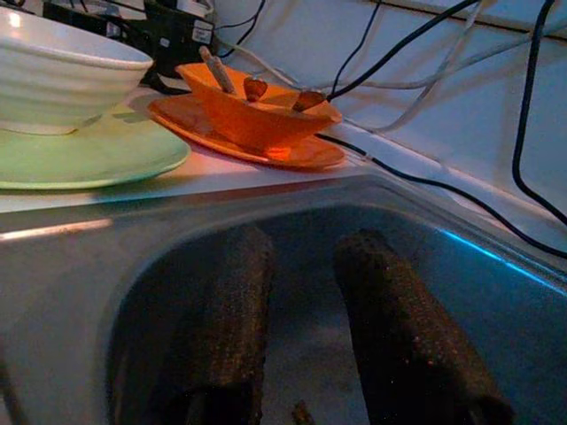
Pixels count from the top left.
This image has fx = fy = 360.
The image puts pixel (291, 192) at a depth of 321 millimetres.
Comparing pixel (80, 260) with the orange plate at (292, 153), the nearer to the camera is pixel (80, 260).
Between the orange bowl at (258, 110) and pixel (54, 259), the one that comes first in depth is pixel (54, 259).
Looking through the camera, pixel (354, 126) is about 525 millimetres away.
Between pixel (256, 200) and pixel (68, 370), the one more in the foreground is pixel (68, 370).
